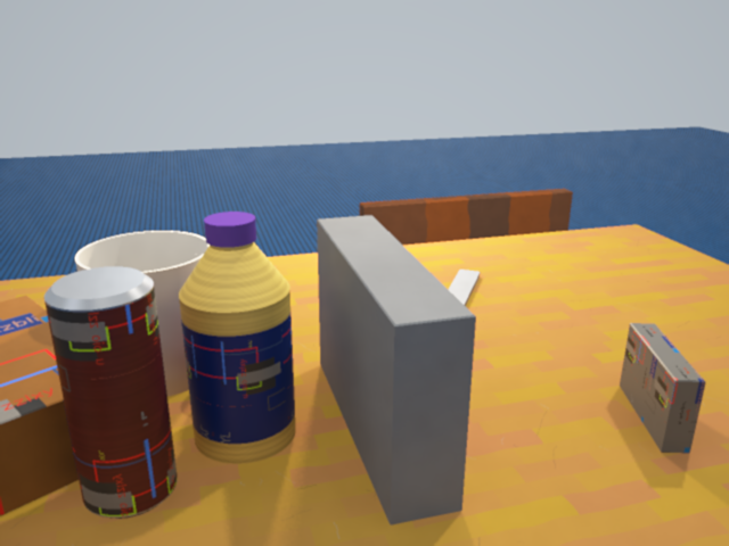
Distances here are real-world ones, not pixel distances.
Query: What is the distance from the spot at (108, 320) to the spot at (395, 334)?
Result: 14.1 centimeters
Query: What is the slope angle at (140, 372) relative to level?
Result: 90 deg
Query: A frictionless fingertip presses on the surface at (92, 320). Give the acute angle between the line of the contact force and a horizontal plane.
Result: 0 deg
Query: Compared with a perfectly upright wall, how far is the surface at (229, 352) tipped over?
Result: 0 deg
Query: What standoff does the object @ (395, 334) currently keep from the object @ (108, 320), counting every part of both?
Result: 11.2 centimeters
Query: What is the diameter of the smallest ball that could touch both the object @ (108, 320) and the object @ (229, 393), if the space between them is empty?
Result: 2.2 centimeters
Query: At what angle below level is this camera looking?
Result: 21 deg
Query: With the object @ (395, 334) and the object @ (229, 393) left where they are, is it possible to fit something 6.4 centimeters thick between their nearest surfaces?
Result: nope
